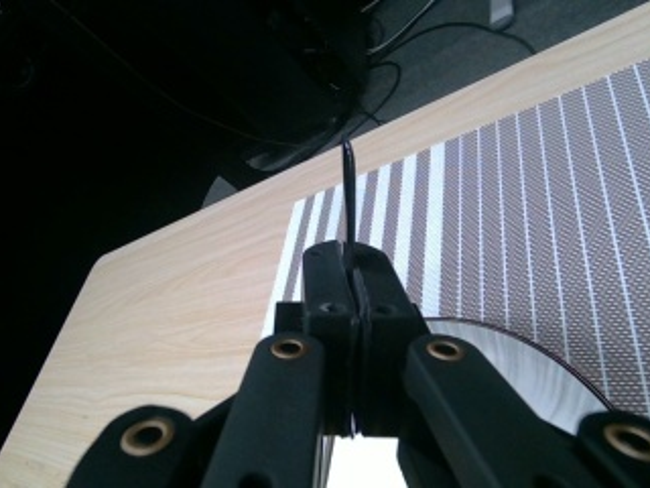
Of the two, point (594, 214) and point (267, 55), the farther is point (267, 55).
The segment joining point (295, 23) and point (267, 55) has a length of 201 mm.
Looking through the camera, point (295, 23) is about 1495 mm away.
